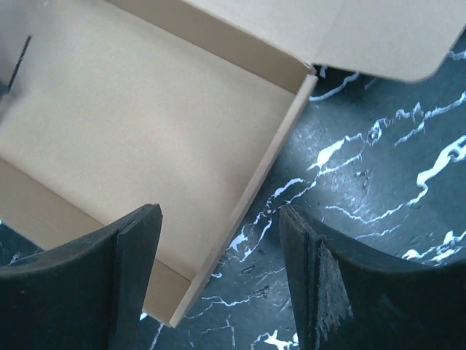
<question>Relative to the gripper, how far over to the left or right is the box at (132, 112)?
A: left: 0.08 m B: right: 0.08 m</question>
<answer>A: left: 0.08 m</answer>
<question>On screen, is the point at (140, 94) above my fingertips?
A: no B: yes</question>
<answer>B: yes</answer>
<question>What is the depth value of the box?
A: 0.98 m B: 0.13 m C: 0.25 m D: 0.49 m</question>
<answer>C: 0.25 m</answer>
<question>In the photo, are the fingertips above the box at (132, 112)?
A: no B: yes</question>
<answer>A: no</answer>
